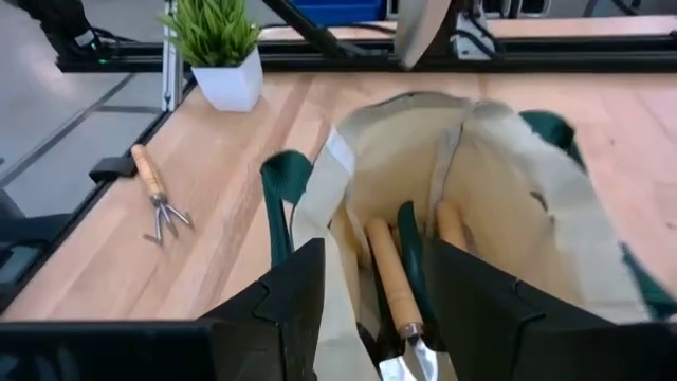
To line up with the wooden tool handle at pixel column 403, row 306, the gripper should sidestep right.
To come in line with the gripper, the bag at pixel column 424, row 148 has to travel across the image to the left.
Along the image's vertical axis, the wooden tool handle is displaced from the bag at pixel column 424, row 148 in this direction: down.
